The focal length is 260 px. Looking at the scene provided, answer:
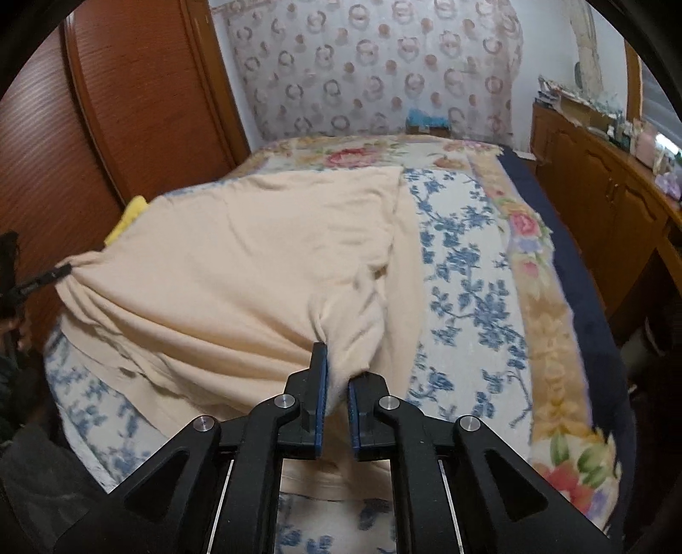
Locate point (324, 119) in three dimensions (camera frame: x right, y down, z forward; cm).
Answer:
(-7.9, -135.0, 186.9)

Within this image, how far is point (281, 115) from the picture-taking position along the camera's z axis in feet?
6.259

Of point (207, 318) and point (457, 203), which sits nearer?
point (207, 318)

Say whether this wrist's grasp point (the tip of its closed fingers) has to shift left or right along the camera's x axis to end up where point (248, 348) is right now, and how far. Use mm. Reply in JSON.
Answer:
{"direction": "left", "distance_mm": 61}

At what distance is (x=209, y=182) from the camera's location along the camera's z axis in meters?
1.197

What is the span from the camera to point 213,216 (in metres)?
0.355

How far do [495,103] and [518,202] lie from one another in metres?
1.339

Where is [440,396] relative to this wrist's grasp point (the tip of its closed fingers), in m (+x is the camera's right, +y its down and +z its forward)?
(0.068, 0.037, 0.019)

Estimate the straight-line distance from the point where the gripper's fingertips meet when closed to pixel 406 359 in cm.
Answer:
6.4

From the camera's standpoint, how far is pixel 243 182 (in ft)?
1.379

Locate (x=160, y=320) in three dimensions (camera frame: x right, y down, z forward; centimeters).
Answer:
(-15.7, 3.5, 19.9)

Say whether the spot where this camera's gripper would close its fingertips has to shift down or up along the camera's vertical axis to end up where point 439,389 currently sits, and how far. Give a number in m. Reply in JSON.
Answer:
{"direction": "down", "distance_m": 0.033}

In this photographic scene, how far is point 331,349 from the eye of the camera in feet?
0.399

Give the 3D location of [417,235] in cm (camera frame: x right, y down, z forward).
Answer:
(8.3, -4.7, 24.8)

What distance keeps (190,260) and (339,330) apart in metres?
0.234

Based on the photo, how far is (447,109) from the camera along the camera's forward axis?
60.11 inches

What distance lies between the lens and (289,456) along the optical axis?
71mm

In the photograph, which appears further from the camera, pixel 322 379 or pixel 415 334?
pixel 415 334

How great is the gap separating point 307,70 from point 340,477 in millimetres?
2308

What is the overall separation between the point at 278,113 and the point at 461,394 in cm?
239.8

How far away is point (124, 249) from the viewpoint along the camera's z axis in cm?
33.5

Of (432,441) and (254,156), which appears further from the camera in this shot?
(254,156)

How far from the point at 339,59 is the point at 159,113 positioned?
141.4cm

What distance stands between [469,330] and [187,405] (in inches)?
8.77

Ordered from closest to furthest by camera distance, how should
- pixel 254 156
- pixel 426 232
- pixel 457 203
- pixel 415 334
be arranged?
pixel 415 334 < pixel 426 232 < pixel 457 203 < pixel 254 156

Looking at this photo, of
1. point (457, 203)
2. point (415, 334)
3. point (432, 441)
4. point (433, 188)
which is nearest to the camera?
point (432, 441)

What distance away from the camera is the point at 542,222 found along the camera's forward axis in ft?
2.046
